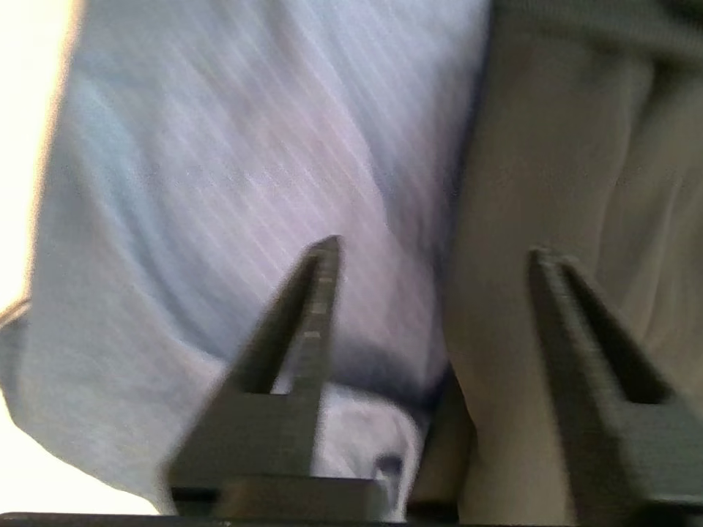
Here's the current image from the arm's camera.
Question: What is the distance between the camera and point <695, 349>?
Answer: 23.6 cm.

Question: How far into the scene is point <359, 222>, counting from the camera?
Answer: 21.5 cm.

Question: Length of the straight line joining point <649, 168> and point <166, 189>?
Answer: 21.4 cm.

